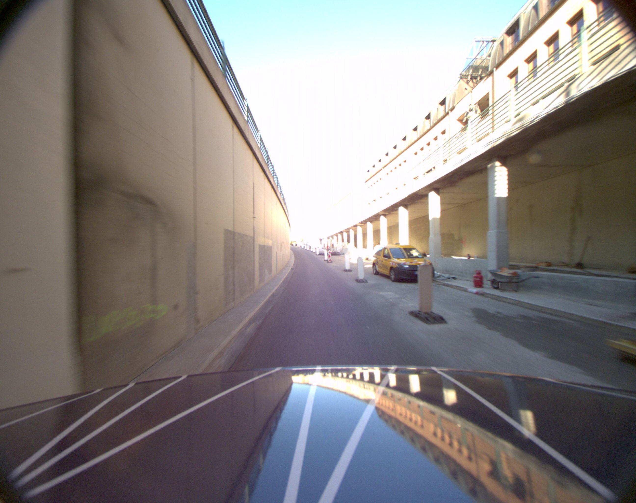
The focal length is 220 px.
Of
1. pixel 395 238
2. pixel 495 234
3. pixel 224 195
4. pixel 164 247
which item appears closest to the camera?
pixel 164 247

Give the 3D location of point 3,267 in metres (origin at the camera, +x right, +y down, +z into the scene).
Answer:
(-2.21, 0.10, 1.57)

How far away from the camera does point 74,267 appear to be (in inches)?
78.2

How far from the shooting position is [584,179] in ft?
30.7

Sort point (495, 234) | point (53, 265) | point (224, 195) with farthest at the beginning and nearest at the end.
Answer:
1. point (495, 234)
2. point (224, 195)
3. point (53, 265)

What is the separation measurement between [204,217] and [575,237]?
14457 mm

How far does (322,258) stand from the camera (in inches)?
1205

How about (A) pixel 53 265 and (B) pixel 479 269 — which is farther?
(B) pixel 479 269

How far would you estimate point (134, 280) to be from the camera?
8.70 feet

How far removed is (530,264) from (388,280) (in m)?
7.64

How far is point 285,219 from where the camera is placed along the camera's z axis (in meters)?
20.5

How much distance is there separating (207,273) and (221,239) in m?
1.01

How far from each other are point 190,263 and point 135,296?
128cm

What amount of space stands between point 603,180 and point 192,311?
14.8 metres

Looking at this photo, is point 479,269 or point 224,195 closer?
point 224,195

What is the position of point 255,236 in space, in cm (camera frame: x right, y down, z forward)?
(-237, -66, 833)

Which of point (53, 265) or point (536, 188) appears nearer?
point (53, 265)

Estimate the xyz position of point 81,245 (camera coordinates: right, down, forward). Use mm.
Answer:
(-2181, -74, 2050)

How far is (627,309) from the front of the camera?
476cm

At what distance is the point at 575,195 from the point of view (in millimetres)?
9720

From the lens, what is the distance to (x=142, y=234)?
9.13 feet

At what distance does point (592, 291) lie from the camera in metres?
5.37

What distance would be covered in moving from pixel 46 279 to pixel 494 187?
1101cm
